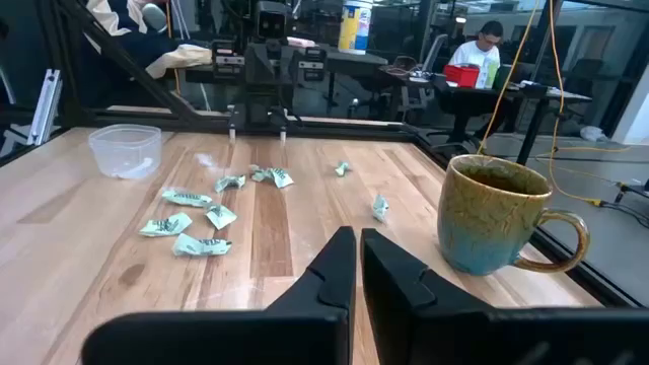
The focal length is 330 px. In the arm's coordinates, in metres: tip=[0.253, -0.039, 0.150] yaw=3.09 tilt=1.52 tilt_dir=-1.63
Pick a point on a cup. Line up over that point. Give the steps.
Cup: pixel (497, 193)
Going straight down, the gripper lands: below the picture
Error right in the picture: about 0.148 m
Error up in the picture: about 0.178 m
Picture right, in the arm's axes = (cos(yaw), sin(yaw)) = (cos(3.09), sin(3.09)) = (-0.999, 0.052)
Picture up, in the arm's axes = (-sin(yaw), cos(yaw)) = (-0.052, -0.999)
Move = error right * picture right + error up * picture up = 0.148 * (-0.999, 0.052) + 0.178 * (-0.052, -0.999) = (-0.157, -0.170) m
New position = tip + move = (0.253, -0.039) + (-0.157, -0.170) = (0.096, -0.209) m
Length of the move = sqrt((-0.157)^2 + (-0.170)^2) = 0.231 m
Lined up to begin with (within 0.02 m)? 0.231 >= 0.02, so no
